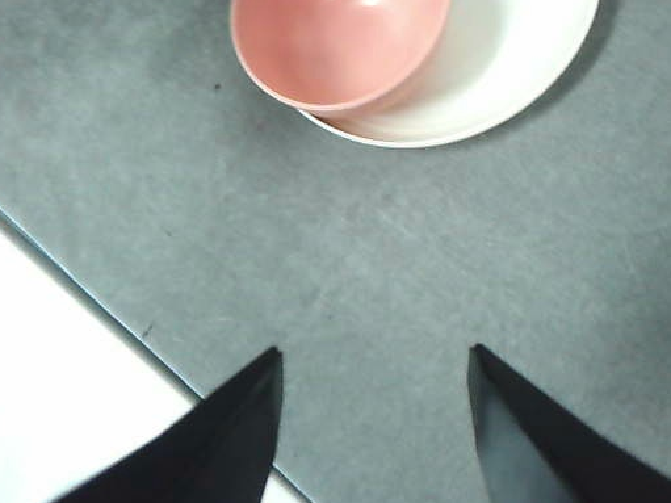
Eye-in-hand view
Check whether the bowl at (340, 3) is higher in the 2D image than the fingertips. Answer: yes
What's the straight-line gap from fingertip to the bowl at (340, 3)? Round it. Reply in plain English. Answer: approx 29 cm
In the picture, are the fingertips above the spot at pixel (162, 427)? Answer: yes
